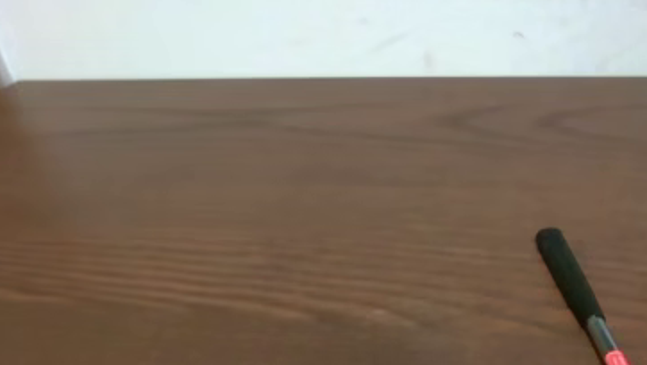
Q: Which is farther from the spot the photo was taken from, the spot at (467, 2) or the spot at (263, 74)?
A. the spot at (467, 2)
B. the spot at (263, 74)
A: B. the spot at (263, 74)
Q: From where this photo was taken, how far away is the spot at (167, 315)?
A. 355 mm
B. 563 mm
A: A. 355 mm
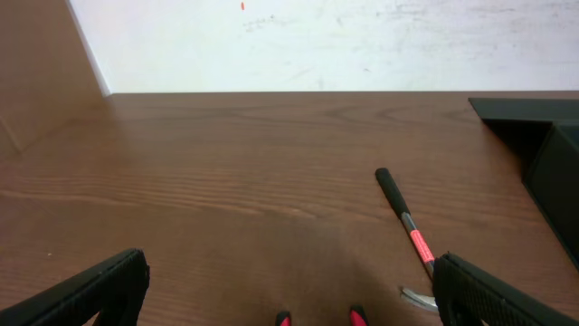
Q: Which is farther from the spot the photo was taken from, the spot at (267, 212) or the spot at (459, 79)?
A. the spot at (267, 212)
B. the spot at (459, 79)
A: B. the spot at (459, 79)
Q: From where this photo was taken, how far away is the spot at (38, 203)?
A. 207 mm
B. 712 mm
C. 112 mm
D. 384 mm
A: D. 384 mm
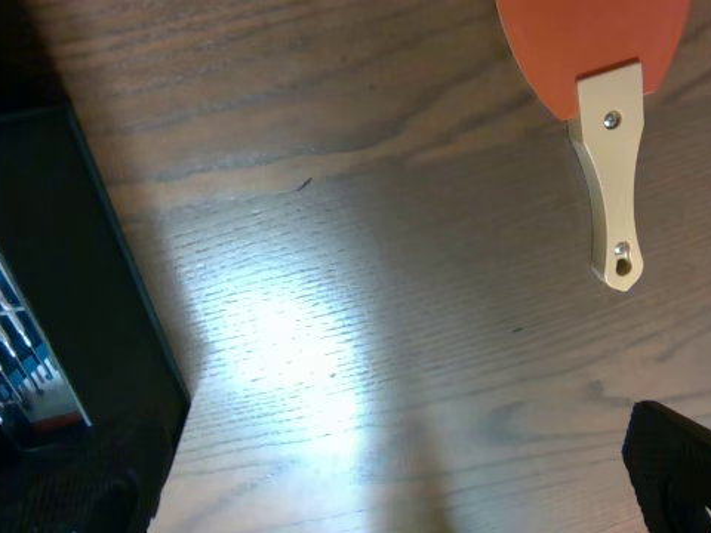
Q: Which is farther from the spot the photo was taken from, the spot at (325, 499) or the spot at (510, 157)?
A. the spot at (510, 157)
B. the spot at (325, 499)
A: B. the spot at (325, 499)
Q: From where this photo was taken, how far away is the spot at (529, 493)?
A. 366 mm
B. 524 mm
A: A. 366 mm
